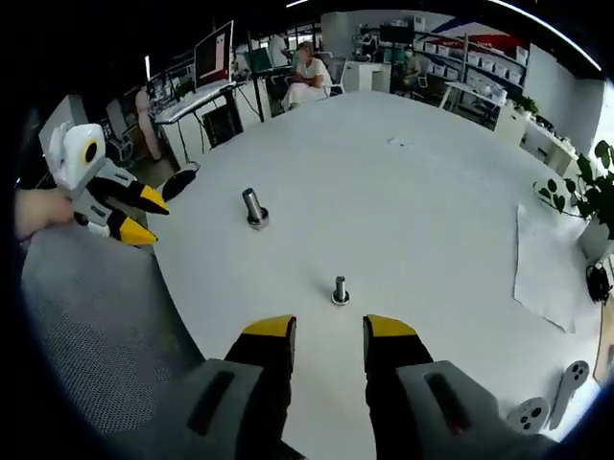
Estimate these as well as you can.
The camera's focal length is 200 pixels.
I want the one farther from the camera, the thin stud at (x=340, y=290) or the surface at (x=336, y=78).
the surface at (x=336, y=78)
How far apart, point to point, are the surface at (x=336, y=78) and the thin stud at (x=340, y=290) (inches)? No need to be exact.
104 in
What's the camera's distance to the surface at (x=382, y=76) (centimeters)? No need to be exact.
301 cm
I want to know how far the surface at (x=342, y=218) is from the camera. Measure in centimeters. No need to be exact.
32 cm
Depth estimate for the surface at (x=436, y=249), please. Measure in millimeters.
265 mm
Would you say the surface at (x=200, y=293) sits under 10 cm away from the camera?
no
